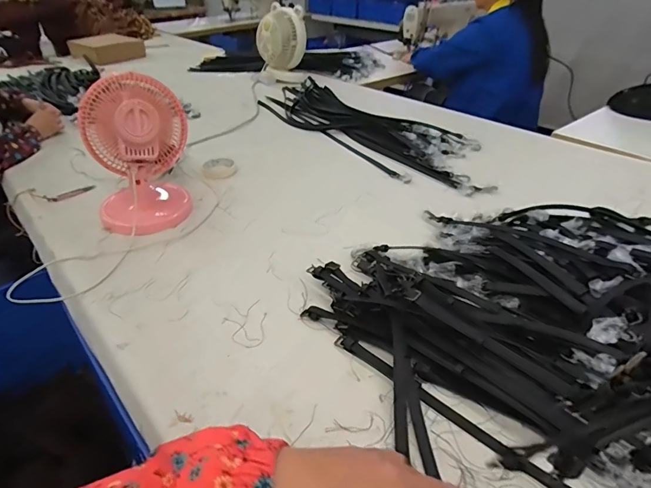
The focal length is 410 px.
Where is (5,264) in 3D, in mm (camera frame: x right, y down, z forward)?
(-897, 59, 1086)

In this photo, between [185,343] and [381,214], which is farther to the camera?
[381,214]

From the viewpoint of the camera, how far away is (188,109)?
132.6 centimetres

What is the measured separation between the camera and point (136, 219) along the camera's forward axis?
0.78m

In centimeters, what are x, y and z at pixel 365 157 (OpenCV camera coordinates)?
(10.3, -23.3, 112.8)

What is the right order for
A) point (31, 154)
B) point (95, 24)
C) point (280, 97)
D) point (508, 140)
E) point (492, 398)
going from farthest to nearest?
point (95, 24) > point (280, 97) > point (508, 140) > point (31, 154) > point (492, 398)

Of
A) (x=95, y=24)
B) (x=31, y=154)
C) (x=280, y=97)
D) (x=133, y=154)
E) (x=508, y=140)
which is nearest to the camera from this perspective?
(x=133, y=154)

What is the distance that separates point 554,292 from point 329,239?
385 millimetres

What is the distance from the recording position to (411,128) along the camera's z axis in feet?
3.94

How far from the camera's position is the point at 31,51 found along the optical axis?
1.92m

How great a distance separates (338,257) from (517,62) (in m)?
1.27

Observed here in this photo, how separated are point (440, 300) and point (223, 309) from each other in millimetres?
328

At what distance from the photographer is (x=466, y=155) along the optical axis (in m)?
1.10

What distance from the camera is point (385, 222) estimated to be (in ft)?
2.86

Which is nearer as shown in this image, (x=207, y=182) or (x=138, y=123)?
(x=138, y=123)

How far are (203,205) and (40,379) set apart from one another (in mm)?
742

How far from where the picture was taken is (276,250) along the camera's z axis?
78.7 cm

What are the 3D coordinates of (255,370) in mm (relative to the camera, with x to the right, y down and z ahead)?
(-97, 173, 558)

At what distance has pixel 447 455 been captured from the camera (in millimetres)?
484

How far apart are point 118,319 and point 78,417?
76.7 centimetres

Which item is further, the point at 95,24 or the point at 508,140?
the point at 95,24

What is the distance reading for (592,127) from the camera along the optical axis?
129.0cm

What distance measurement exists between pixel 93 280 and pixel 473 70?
1541 millimetres
